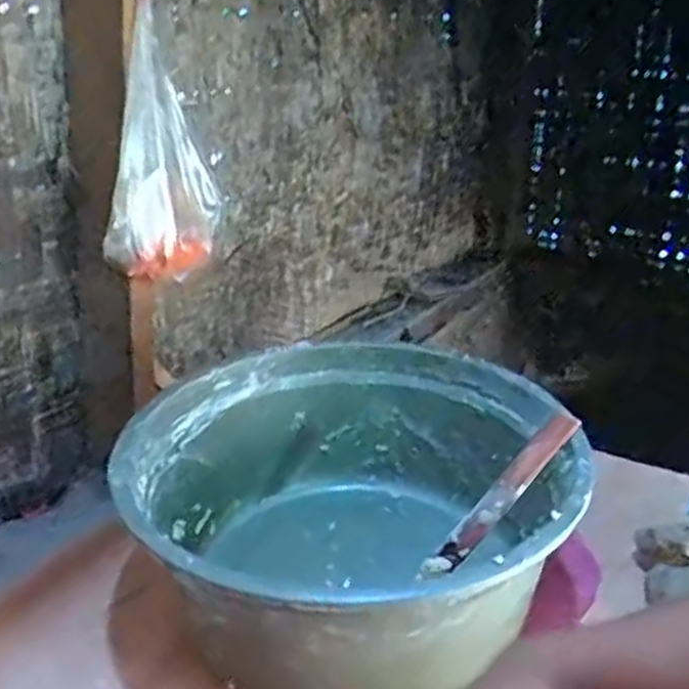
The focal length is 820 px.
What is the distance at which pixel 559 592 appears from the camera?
0.764 metres

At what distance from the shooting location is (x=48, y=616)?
2.314 ft

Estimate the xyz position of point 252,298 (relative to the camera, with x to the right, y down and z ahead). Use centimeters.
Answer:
(-15.6, -7.8, 139.9)

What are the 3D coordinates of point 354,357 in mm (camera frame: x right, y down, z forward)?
(12, 15, 933)

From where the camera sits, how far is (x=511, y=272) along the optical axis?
234.6cm

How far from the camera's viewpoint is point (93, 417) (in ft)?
3.752

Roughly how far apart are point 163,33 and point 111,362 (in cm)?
44.7

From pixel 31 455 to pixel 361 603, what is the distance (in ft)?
2.162

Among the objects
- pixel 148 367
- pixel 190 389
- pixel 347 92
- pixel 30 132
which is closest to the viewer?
pixel 190 389

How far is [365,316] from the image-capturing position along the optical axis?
5.803ft

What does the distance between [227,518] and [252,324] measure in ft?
1.757

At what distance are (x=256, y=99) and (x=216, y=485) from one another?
0.674 meters

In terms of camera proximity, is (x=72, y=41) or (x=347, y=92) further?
(x=347, y=92)

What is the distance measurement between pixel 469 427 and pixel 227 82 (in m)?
0.667

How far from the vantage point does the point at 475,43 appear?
2009 mm

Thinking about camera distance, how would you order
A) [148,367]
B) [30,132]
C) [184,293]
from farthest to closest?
[184,293]
[148,367]
[30,132]

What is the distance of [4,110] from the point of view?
0.939 m

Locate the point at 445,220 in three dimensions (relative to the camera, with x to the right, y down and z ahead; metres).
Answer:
(0.261, -0.319, 2.112)

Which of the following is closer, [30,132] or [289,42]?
[30,132]

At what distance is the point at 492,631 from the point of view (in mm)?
681

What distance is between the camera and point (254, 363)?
2.963ft

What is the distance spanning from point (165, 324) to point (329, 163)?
463mm

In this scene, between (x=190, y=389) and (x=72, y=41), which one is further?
(x=72, y=41)
